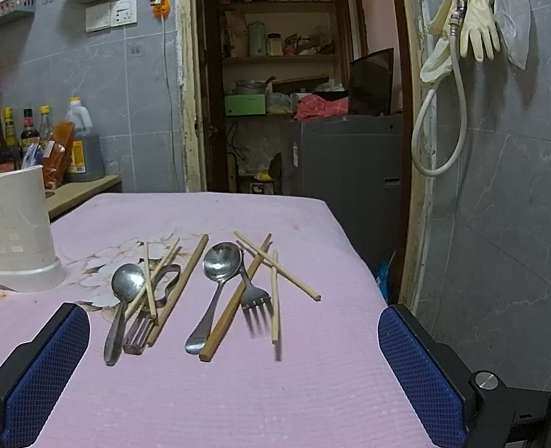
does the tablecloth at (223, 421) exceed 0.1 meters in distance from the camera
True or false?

true

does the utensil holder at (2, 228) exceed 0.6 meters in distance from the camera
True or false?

false

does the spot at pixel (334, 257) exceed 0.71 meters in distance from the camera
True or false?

false

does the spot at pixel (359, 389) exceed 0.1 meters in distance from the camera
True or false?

true

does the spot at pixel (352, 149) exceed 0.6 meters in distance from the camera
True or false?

true

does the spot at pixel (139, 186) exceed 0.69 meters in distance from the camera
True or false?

true

